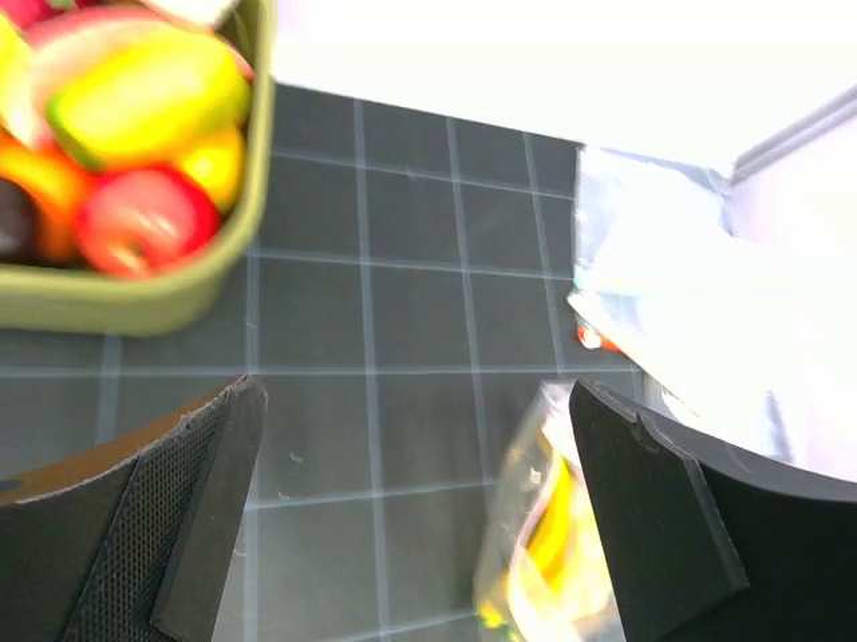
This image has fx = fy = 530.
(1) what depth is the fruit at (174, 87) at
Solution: 0.286 meters.
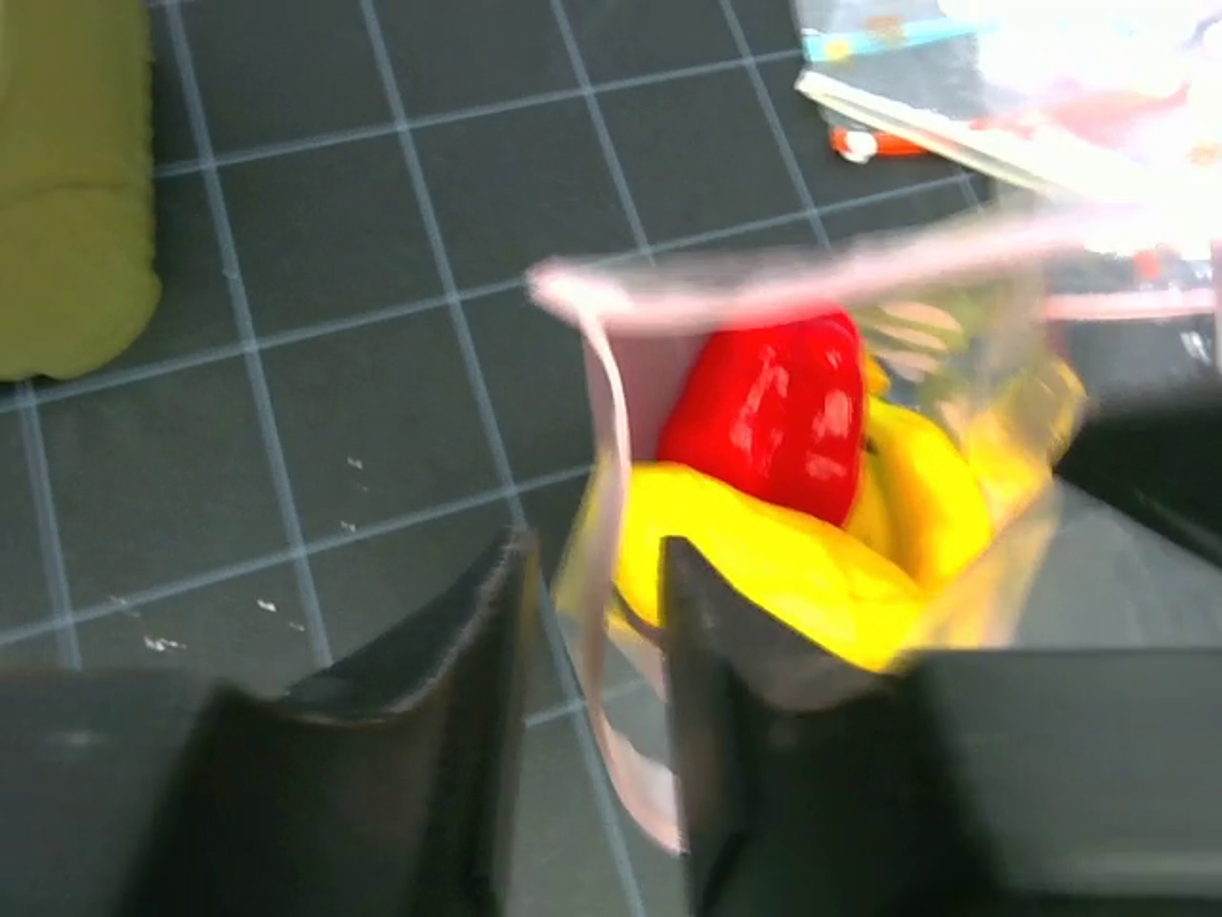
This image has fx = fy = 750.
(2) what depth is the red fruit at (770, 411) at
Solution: 0.237 meters.
